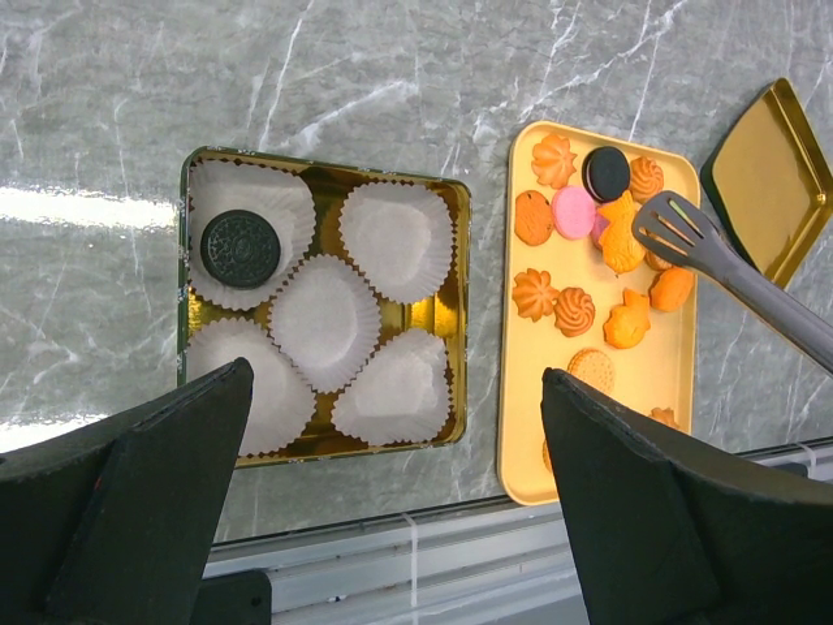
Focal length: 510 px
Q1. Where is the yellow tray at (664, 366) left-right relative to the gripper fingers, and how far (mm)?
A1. Right by 242 millimetres.

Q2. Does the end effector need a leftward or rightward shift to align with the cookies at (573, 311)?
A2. Right.

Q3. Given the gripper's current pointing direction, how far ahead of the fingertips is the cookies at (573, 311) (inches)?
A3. Around 7.5 inches.

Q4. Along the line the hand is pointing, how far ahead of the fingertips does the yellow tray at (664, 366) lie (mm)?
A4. Around 192 millimetres.

